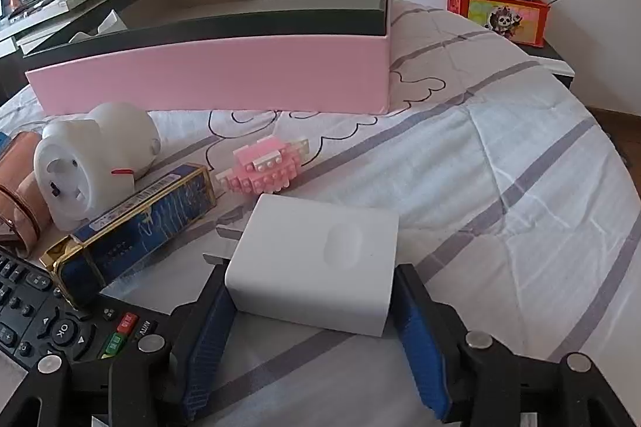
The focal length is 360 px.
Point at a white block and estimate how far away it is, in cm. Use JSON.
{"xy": [310, 262], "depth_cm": 10.5}
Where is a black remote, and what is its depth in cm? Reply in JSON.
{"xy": [17, 328], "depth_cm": 9.5}
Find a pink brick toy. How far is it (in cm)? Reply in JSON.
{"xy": [271, 162], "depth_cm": 14.5}
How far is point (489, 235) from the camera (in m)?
0.125
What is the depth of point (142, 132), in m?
0.160
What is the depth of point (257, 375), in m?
0.097
